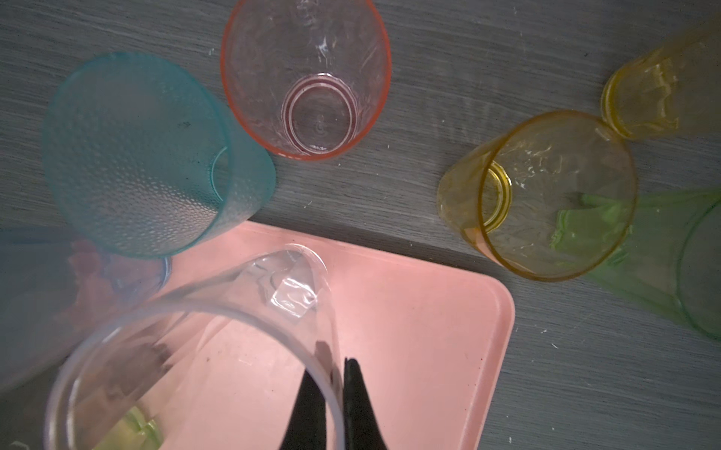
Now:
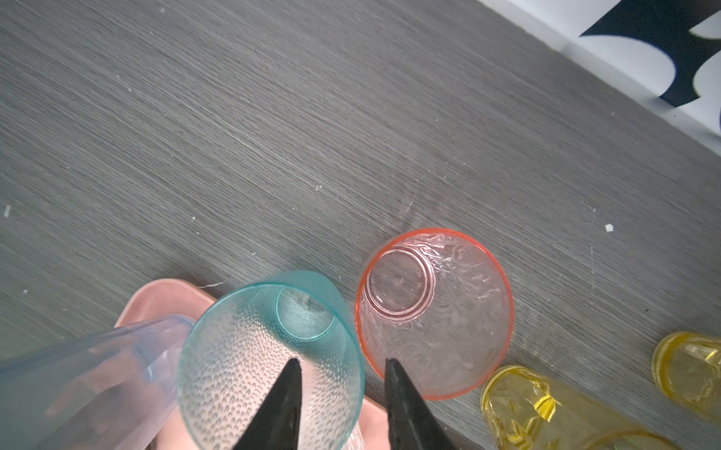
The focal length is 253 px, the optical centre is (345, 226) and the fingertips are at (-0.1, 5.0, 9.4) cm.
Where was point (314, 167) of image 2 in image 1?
[198, 31]
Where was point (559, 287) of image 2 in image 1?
[489, 64]
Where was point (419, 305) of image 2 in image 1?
[348, 135]
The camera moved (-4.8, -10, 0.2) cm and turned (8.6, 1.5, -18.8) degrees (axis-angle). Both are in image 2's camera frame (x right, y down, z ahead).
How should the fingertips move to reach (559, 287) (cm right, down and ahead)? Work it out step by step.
Same point in image 1: (489, 64)
Lens distortion: small, but non-square pixels can throw off triangulation
Depth ≈ 22.5 cm
Right of the camera ≈ 19.2 cm
Down from the camera ≈ 5.1 cm
From the fingertips = (right, down, depth) − fingertips = (19.2, 5.1, 22.5) − (-0.1, 5.0, 9.4) = (19.3, 0.1, 13.1) cm
Between the fingers? no
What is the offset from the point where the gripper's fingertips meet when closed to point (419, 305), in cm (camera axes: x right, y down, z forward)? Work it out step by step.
Same point in image 1: (348, 135)
Lens distortion: small, but non-square pixels can throw off triangulation
Depth ≈ 22.2 cm
Right of the camera ≈ 6.6 cm
Down from the camera ≈ 6.5 cm
From the fingertips = (right, down, depth) − fingertips = (6.6, 6.5, 22.2) − (-0.1, 5.0, 9.4) = (6.7, 1.5, 12.8) cm
Between the fingers? no
